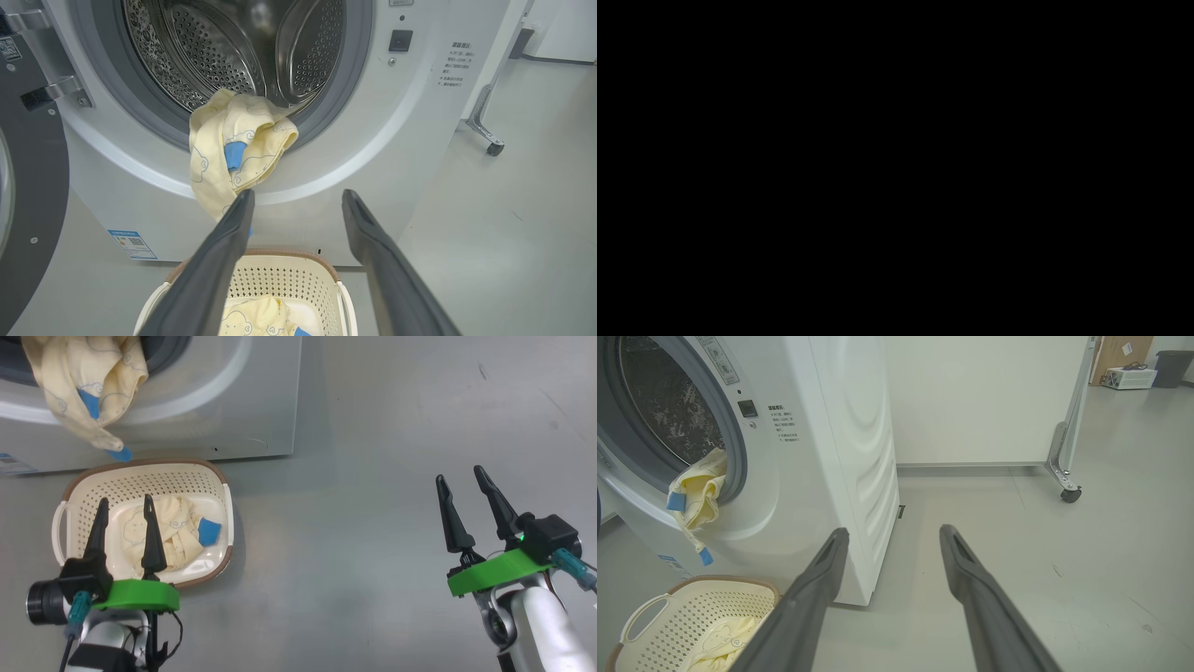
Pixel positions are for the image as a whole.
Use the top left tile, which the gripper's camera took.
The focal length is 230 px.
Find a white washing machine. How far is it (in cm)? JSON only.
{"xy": [419, 139], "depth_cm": 30.0}
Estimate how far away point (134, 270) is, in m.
0.516
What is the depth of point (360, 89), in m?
0.278
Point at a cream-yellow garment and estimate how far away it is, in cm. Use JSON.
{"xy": [233, 148], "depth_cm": 29.4}
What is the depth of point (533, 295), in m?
0.471
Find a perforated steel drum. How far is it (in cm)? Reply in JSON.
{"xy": [210, 47], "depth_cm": 57.2}
